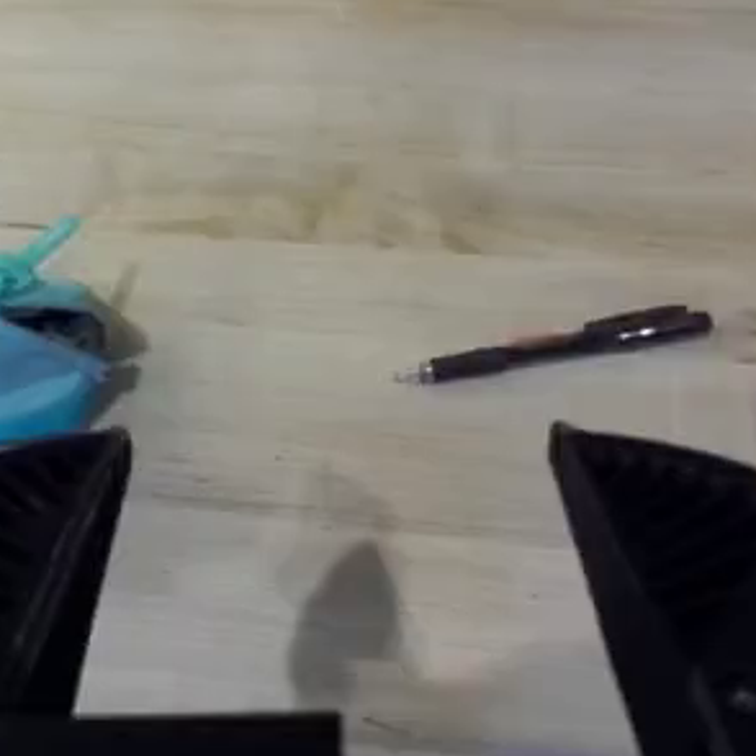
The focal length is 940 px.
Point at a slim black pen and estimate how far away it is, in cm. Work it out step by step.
Location: (561, 343)
Edges: (399, 377), (712, 314)
Size in pixels = √((712 − 399)² + (377 − 314)²) = 319 px
Actual size ≈ 14.3 cm
Depth = focal length × actual size ÷ size in pixels = 940 × 14.3 ÷ 319 = 42.1 cm
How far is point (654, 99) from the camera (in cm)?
47.0
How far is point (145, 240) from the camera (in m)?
0.476
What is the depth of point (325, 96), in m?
0.491
